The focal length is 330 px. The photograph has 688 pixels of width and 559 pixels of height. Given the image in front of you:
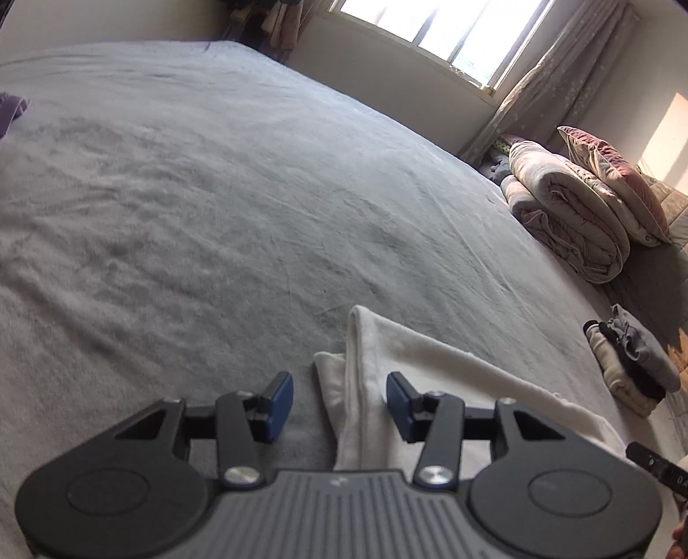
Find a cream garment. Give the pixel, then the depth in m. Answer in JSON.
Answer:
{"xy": [436, 370], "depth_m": 0.212}

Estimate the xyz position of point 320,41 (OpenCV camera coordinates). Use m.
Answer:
(-0.163, -1.758, 1.983)

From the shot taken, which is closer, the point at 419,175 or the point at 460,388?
the point at 460,388

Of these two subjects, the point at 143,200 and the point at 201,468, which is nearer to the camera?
the point at 201,468

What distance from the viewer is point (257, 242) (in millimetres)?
254

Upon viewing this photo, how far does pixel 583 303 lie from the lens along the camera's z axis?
0.705m

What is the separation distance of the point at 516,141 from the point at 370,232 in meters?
1.994

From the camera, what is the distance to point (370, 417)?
5.63 inches

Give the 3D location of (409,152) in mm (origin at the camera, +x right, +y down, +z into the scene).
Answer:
(179, -349, 857)

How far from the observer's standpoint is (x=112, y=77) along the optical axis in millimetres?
408

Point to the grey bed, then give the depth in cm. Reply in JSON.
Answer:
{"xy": [209, 209], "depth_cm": 25.6}

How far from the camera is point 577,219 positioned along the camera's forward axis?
36.14 inches

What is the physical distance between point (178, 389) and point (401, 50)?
256.3 cm

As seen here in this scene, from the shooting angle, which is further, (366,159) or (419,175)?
(419,175)

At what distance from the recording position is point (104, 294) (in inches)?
6.00

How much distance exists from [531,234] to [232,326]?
1.068 m

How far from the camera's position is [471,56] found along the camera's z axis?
1998mm

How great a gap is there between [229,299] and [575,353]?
0.523 m

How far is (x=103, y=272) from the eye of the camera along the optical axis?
161 millimetres
